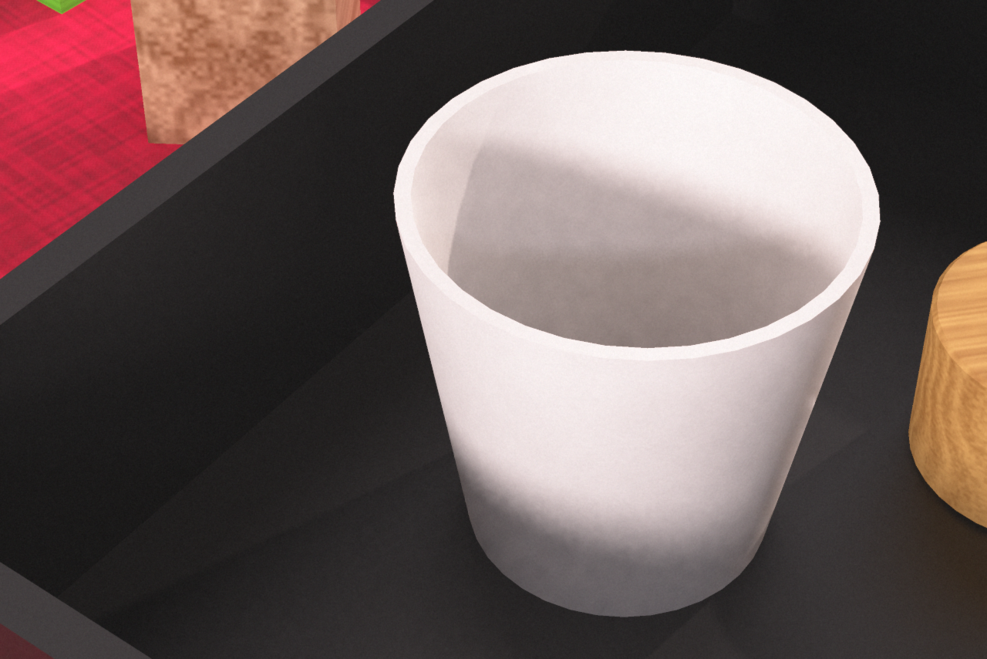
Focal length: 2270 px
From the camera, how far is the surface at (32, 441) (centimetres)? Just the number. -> 41.0
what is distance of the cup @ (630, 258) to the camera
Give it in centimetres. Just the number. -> 45.6
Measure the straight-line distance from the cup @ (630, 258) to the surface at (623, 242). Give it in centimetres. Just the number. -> 0.4
